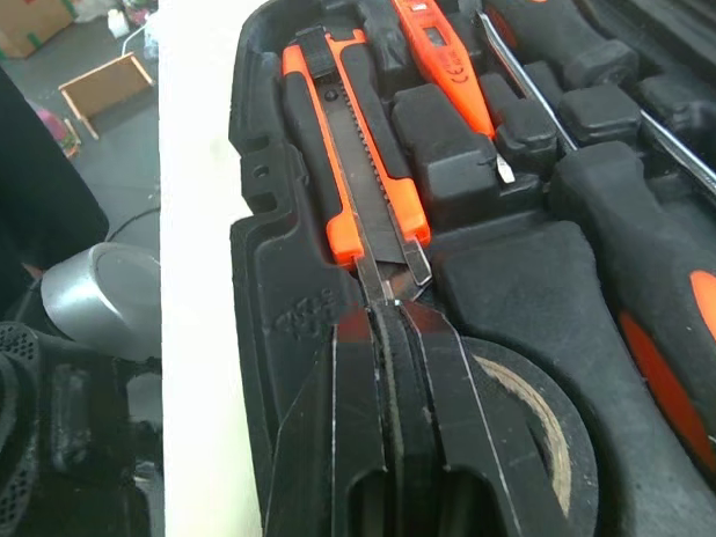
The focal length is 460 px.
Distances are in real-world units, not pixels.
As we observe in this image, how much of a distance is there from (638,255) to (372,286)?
0.211ft

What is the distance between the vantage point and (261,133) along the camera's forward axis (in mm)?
146

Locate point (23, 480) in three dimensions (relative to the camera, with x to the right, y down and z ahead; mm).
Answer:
(-140, 89, 187)

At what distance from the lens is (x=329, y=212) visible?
131 mm

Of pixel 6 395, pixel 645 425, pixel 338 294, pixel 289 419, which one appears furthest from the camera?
pixel 6 395

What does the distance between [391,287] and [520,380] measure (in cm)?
4.1

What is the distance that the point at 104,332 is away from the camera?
314 mm

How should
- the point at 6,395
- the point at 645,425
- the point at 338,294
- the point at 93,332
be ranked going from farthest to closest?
the point at 93,332 → the point at 6,395 → the point at 338,294 → the point at 645,425

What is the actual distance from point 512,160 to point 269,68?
0.103m

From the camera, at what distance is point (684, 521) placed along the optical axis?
7.8cm

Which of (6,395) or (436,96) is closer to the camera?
(436,96)

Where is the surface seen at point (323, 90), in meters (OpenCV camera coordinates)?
(-0.013, -0.067, 0.169)

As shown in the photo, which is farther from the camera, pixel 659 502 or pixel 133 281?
pixel 133 281

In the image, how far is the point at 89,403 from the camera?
0.230m

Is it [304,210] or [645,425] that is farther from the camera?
[304,210]

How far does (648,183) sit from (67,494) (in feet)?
0.851

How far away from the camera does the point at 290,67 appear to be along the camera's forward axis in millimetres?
181

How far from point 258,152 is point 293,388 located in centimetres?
7.5

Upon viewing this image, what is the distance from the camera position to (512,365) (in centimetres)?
9.6

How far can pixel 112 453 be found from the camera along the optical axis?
22.9 centimetres

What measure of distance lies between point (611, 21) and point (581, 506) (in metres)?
0.164

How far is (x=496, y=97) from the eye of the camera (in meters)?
0.152

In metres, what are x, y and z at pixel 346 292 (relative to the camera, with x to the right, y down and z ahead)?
(-0.003, 0.006, 0.114)
